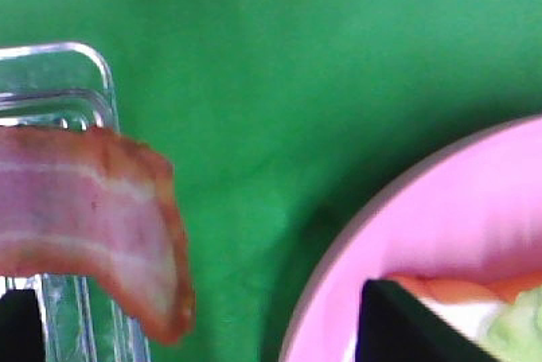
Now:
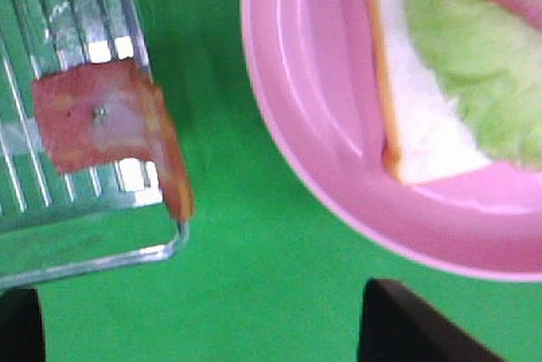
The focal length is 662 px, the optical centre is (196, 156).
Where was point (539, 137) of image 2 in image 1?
out of view
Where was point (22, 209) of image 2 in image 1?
out of view
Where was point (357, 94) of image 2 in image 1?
out of view
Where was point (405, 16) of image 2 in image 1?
out of view
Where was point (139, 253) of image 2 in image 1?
out of view
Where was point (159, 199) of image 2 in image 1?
out of view
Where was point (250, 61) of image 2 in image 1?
out of view
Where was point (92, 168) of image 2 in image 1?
out of view
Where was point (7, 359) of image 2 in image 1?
on the gripper
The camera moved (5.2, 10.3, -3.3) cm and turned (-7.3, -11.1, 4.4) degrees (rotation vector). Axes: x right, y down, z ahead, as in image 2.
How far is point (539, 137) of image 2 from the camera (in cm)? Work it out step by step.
In image 1: out of view, so can't triangulate
Depth ≈ 24.4 cm
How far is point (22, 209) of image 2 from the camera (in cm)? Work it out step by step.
In image 1: out of view, so can't triangulate
Depth ≈ 28.2 cm
